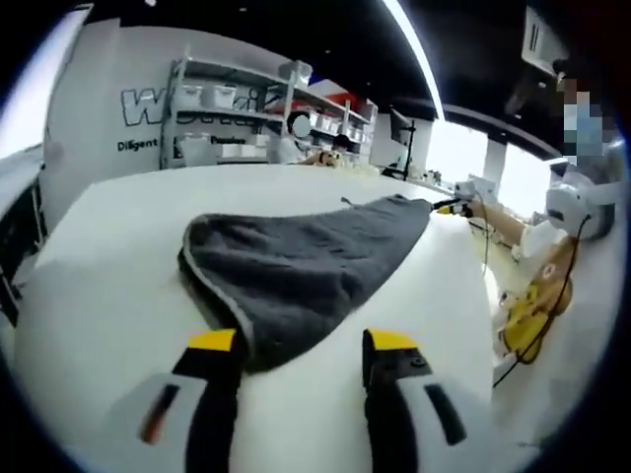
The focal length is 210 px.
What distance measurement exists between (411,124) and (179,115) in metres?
2.763

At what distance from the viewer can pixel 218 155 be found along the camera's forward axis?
2134mm

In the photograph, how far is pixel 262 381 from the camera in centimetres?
10.5

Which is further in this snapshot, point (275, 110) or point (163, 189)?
point (275, 110)

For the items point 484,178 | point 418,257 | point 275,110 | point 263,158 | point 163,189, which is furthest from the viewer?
point 484,178

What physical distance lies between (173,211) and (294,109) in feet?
11.811

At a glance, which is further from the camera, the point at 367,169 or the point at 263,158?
the point at 263,158

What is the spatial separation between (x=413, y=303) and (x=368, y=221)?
0.185 m

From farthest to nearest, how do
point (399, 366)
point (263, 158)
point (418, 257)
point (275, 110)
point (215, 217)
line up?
1. point (275, 110)
2. point (263, 158)
3. point (418, 257)
4. point (215, 217)
5. point (399, 366)

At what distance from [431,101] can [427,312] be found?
224.72 inches

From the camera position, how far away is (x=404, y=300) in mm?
201

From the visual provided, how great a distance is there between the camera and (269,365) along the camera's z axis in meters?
0.117

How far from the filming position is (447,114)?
398.0 cm

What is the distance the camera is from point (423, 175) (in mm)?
3431

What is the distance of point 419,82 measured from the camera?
3.024 meters

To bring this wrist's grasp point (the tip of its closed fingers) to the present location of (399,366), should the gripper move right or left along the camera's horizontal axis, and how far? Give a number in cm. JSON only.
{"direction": "right", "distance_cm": 4.0}

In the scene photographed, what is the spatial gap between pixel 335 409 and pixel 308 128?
213.6cm

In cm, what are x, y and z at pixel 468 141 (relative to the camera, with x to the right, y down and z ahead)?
(422.1, -253.3, 389.0)

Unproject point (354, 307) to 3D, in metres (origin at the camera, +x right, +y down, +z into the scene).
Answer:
(0.040, 0.066, 0.180)

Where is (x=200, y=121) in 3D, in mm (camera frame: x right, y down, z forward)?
(-1413, -1473, 2095)

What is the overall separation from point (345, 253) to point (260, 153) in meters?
2.509

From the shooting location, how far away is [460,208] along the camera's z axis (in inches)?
22.76

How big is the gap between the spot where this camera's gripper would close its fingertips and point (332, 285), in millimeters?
49

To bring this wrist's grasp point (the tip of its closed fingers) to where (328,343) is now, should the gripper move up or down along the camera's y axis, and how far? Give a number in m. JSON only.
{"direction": "down", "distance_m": 0.031}

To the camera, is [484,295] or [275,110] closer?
[484,295]

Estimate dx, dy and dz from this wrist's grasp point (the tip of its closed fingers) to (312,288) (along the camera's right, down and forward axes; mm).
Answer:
(4, -9, 38)

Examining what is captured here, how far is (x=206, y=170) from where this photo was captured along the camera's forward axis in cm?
81.9
